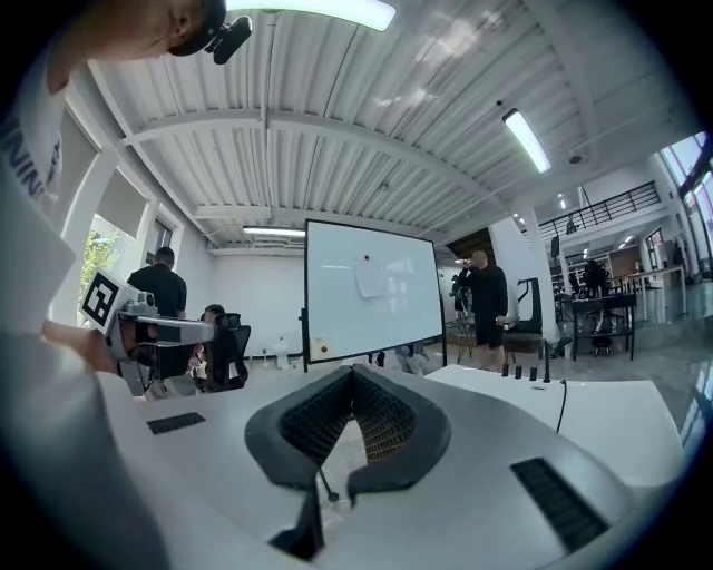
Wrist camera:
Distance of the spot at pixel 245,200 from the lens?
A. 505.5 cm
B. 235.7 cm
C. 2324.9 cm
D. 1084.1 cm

B

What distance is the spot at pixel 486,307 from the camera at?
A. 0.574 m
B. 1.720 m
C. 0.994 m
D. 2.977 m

B

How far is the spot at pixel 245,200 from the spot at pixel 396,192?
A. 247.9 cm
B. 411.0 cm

A

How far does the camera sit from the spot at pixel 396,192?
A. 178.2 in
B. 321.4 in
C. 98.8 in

C

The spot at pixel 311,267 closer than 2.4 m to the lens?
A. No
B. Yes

B

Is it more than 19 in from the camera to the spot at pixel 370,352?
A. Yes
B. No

A

